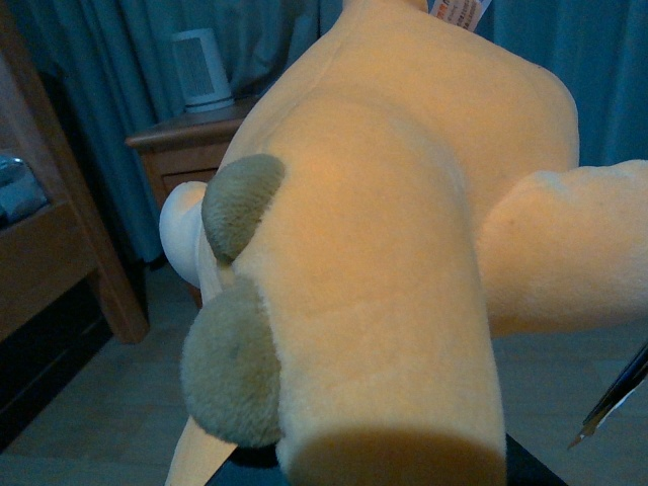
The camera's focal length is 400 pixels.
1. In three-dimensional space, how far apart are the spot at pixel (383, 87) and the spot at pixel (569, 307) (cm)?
7.3 cm
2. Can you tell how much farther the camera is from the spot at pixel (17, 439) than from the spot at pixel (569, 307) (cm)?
79.3 cm
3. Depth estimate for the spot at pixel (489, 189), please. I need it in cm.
10.2 cm
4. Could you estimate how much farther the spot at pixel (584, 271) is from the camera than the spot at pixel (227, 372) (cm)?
3.5 cm
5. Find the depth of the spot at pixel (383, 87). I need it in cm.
10.4 cm
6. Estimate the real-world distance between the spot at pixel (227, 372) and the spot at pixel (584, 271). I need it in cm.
8.7 cm
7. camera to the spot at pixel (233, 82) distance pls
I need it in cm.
109.3 cm
